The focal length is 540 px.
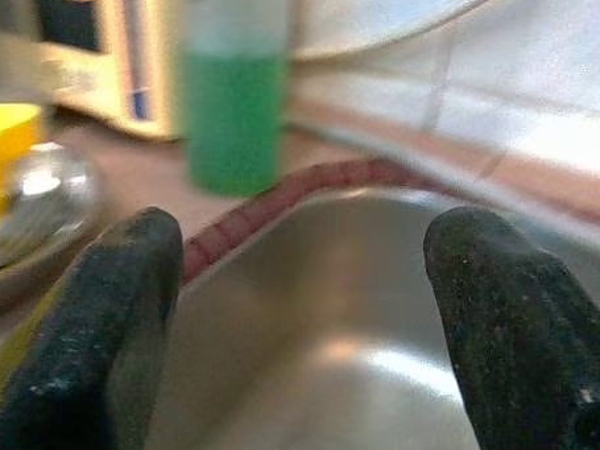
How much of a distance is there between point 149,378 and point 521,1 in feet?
1.188

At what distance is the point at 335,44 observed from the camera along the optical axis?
0.424 m

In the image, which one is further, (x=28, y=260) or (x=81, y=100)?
(x=81, y=100)

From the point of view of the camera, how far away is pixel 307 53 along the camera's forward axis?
1.415 feet

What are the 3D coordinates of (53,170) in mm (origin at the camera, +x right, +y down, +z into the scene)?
(-123, -27, 253)

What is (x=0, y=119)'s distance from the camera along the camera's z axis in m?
0.240

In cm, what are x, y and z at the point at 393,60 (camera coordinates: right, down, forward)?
(7.1, -12.7, 40.7)

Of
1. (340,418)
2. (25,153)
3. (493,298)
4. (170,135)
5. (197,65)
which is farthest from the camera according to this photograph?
(340,418)

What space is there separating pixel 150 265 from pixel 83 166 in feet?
0.685

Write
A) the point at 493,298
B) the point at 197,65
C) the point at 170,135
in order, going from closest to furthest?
the point at 493,298, the point at 197,65, the point at 170,135

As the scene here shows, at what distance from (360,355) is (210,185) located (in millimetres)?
174

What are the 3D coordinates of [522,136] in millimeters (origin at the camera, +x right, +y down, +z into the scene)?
(158, -63, 386)

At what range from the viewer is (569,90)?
1.180 feet

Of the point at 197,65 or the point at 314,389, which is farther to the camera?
the point at 314,389

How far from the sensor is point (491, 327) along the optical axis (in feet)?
0.251

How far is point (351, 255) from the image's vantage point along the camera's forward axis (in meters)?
0.361

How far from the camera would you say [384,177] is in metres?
0.359

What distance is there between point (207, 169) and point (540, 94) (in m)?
0.234

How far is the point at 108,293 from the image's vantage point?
0.066 meters

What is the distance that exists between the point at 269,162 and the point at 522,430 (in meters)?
0.254

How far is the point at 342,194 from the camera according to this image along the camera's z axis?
1.145ft

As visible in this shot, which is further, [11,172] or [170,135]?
[170,135]

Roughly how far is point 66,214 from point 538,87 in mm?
313
